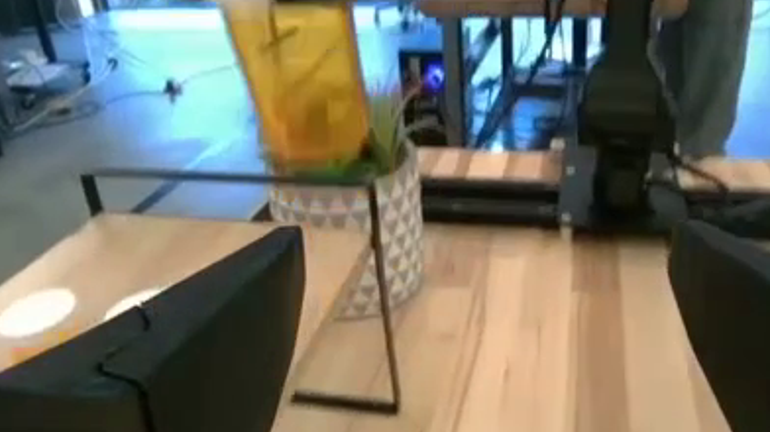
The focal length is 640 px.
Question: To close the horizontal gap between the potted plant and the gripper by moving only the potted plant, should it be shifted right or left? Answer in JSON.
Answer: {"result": "right"}

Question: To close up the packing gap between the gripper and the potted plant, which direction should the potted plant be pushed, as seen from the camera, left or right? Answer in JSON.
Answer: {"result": "right"}

